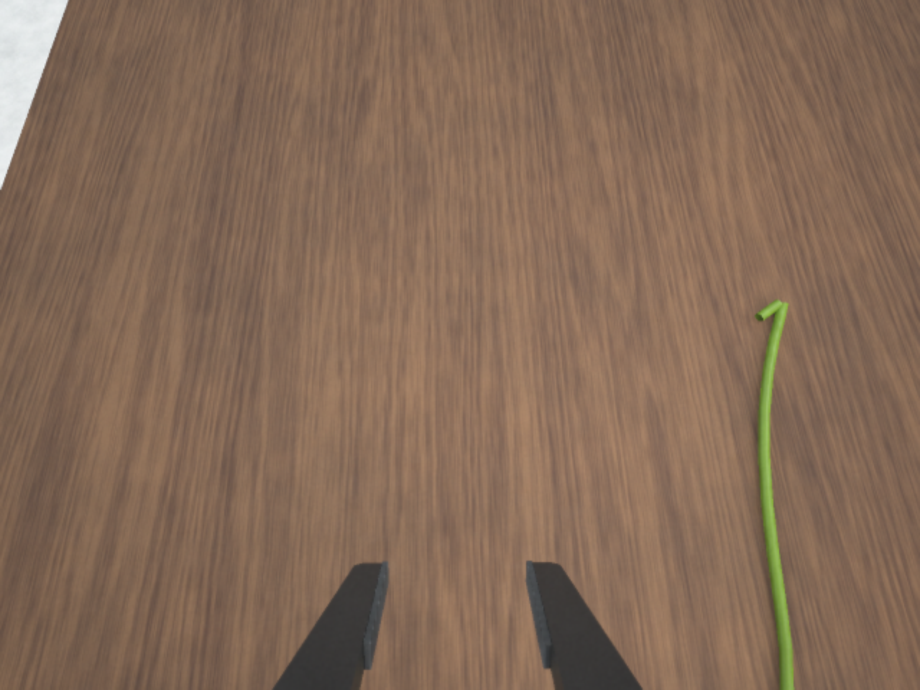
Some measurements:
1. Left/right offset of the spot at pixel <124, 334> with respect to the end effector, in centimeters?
Probably 13.7 centimeters to the left.
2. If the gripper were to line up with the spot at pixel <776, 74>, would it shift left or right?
Right.
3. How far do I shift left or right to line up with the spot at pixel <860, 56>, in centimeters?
Maybe 20.0 centimeters to the right.
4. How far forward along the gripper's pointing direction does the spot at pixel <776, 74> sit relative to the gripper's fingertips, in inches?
6.5 inches along the approach axis.
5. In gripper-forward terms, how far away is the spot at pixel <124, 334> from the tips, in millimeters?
103 millimeters in the pointing direction.
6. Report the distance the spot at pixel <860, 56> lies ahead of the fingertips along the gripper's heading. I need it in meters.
Roughly 0.170 meters.
